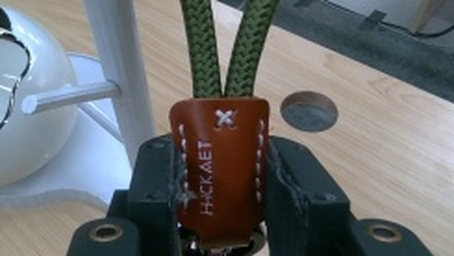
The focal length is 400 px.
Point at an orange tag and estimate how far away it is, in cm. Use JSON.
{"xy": [219, 125], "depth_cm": 9.3}
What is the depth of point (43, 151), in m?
0.28
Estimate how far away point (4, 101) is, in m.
0.33
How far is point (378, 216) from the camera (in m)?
0.29
